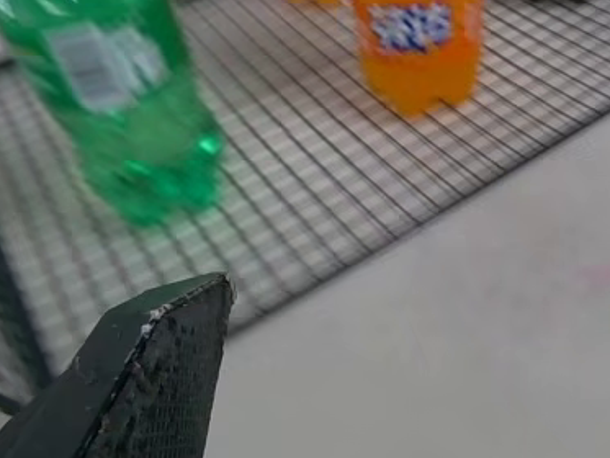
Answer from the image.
the point at (517, 280) depth value = 237 mm
deeper of the point at (226, 318) and the point at (216, 224) = the point at (216, 224)
camera-nearest of the point at (604, 234) and the point at (103, 184) = the point at (604, 234)
the point at (597, 213) z-depth = 252 mm
Euclidean distance the point at (560, 234) to the point at (226, 318) = 183 mm
the point at (103, 184) to the point at (517, 280) dist = 183 mm
the point at (597, 213) to the point at (216, 224) dist = 160 mm
the point at (560, 234) distance from lens = 248 mm
